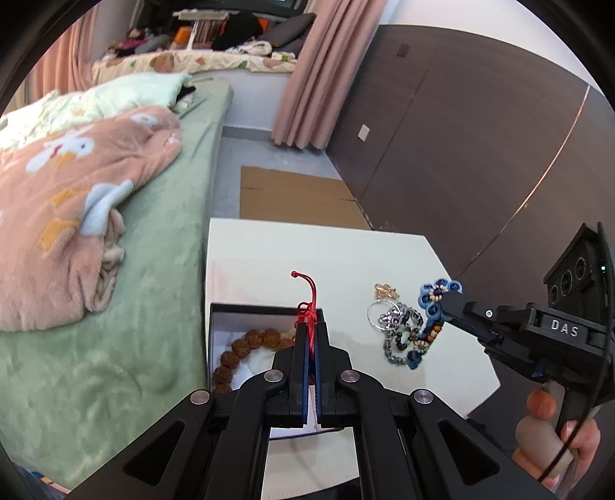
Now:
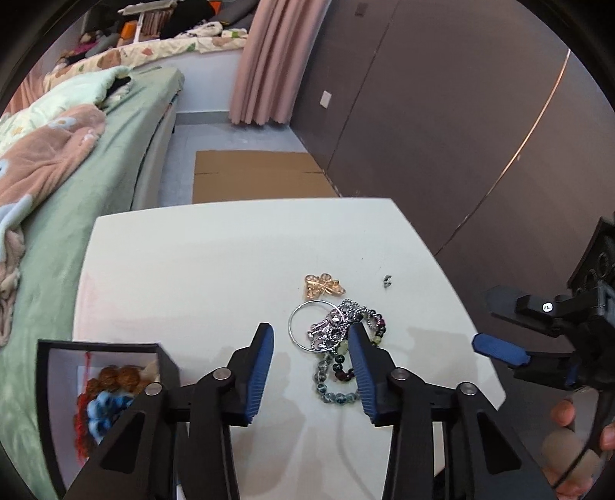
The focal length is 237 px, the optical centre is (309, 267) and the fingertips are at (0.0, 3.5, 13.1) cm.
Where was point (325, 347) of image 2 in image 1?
[390, 328]
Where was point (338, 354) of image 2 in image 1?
[398, 332]
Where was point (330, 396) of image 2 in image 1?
[393, 357]
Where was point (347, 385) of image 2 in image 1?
[402, 352]
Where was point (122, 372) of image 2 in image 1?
[266, 333]
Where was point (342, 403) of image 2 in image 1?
[400, 363]
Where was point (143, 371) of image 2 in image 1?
[285, 333]
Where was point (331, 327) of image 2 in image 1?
[392, 317]
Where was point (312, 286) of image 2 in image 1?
[380, 291]
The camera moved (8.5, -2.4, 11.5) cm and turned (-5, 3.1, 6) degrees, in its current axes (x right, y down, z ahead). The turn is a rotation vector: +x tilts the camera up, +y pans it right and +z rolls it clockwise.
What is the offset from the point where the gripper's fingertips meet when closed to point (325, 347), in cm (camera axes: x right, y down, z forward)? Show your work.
Match in image 1: (390, 328)
Lens distortion: too large to triangulate
Depth by eye ≈ 19.6 cm
Right of the camera ≈ 1.4 cm
Down from the camera ≈ 7.0 cm
From the fingertips = (right, down, depth) - fingertips = (1.4, 7.0, 19.6) - (0.0, 3.5, 13.1) = (1.4, 3.5, 6.5) cm
Between the fingers? no
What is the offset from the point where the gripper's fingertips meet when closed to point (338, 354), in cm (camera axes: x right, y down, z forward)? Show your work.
Match in image 1: (398, 332)
Lens distortion: small
With the camera's turn undone = (398, 332) rotated by (5, -3.1, -6) degrees = (387, 301)
Shift in y = 301 - 354 = -53 px
Pixels from centre = 301 - 267 = 34 px
Depth = (focal length * move down - pixels from centre * move ahead) / shift = (237 * (-2.4) - 34 * 11.5) / (-53) = (-568.8 - 391) / (-53) = -959.8 / (-53) = 18.1 cm
Right of the camera ≈ 2.3 cm
Down from the camera ≈ 7.0 cm
From the fingertips = (right, down, depth) - fingertips = (2.3, 7.0, 18.1) - (0.0, 3.5, 13.1) = (2.3, 3.5, 5.0) cm
Between the fingers? no
